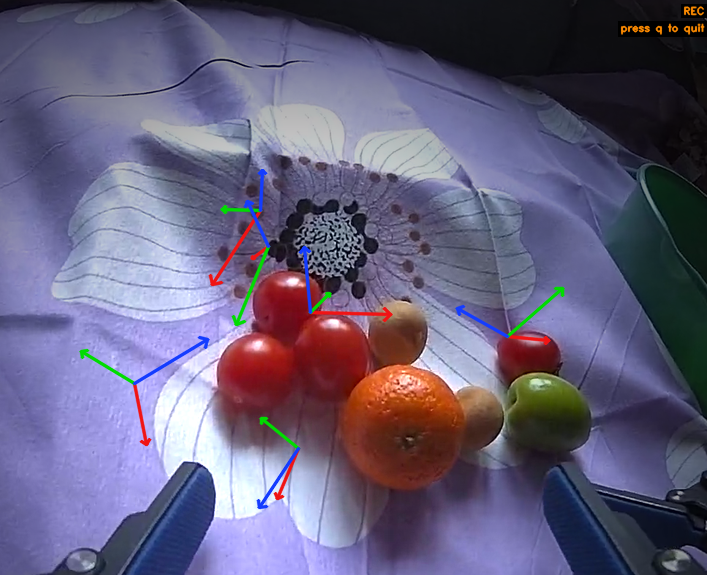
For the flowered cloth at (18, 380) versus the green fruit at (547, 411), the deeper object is the green fruit.
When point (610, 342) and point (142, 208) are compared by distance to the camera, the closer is point (142, 208).
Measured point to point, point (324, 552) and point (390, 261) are 13.4 centimetres apart.
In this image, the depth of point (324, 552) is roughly 12.4 centimetres.
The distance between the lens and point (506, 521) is 15.1 centimetres.
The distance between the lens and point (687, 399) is 18.7 centimetres.
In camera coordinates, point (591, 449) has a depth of 18.1 centimetres.
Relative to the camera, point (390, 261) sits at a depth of 21.4 centimetres.
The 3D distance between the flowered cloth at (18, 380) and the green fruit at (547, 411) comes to 19.4 centimetres.
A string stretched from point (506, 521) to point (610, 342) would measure 11.7 centimetres.
